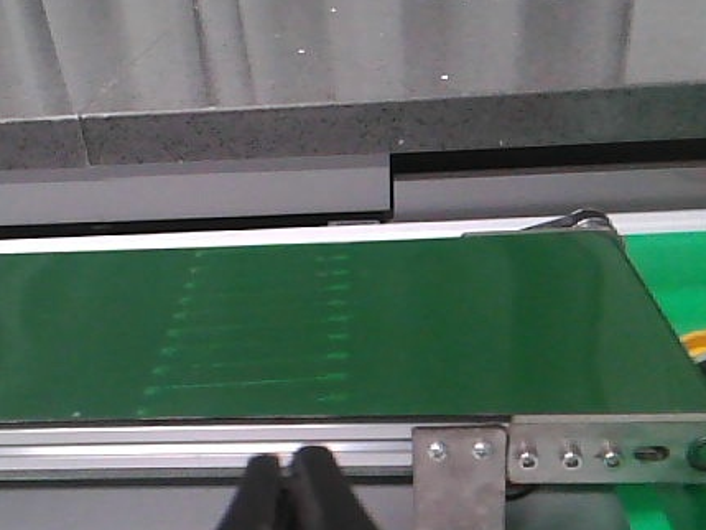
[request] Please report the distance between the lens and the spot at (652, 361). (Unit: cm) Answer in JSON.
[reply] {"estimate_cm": 30.0}
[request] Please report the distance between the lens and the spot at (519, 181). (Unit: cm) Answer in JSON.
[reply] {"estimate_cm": 55.7}
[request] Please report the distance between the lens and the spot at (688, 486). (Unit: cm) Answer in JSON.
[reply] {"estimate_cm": 32.3}
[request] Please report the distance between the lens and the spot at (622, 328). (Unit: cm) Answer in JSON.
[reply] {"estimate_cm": 32.2}
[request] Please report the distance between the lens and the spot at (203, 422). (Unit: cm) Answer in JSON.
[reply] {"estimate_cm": 28.5}
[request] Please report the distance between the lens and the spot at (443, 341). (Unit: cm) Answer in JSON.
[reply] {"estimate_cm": 32.0}
